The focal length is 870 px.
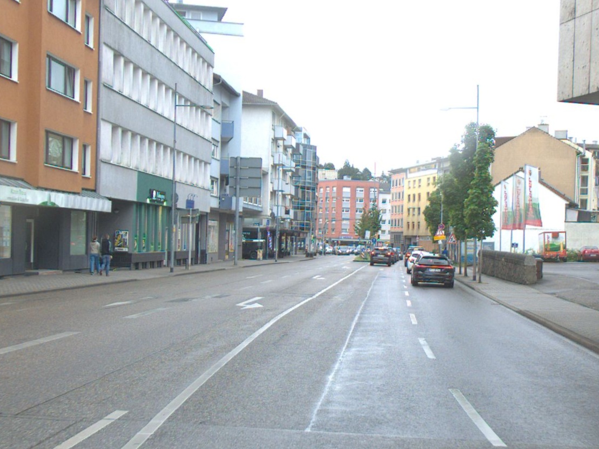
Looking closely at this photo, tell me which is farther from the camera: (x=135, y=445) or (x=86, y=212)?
(x=86, y=212)

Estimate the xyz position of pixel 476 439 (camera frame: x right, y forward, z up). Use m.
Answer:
(1.54, 7.53, -1.79)

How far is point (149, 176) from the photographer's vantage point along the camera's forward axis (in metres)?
48.5

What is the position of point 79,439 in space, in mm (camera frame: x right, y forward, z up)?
(-1764, 7025, -1643)

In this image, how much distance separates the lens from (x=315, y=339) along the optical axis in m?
15.3

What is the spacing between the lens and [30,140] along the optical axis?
32944mm

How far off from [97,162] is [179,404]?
33225mm

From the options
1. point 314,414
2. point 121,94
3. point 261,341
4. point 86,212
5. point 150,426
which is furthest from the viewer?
point 121,94

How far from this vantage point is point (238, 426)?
25.4 feet

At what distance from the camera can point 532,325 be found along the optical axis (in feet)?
65.6

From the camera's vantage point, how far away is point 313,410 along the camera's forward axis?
863cm

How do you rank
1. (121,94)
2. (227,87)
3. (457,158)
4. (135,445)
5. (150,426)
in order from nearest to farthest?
(135,445) → (150,426) → (121,94) → (457,158) → (227,87)

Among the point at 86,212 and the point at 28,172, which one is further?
the point at 86,212

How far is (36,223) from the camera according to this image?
36852 mm

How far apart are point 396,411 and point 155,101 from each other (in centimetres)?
4298

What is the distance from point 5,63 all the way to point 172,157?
885 inches

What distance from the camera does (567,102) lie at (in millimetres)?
18373

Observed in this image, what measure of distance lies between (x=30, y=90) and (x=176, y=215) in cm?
1622

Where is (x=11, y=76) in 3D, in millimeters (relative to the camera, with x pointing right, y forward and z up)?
(-10412, 32144, 5101)

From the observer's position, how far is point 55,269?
36.9 m

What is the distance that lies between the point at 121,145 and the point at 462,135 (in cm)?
1941

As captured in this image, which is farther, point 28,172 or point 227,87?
point 227,87

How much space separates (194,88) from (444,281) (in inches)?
1043
